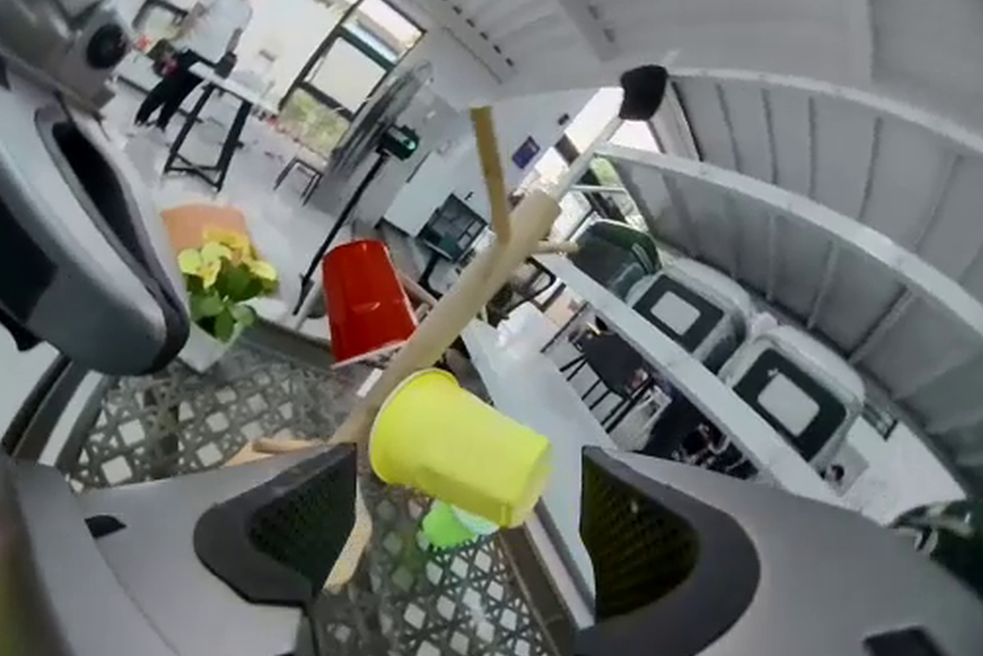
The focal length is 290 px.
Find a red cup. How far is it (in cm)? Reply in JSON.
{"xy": [369, 308], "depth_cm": 17.9}
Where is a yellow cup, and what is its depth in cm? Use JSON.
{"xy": [437, 439], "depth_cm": 13.0}
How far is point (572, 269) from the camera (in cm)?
77.3
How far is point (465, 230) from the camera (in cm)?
431.1
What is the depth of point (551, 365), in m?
1.356
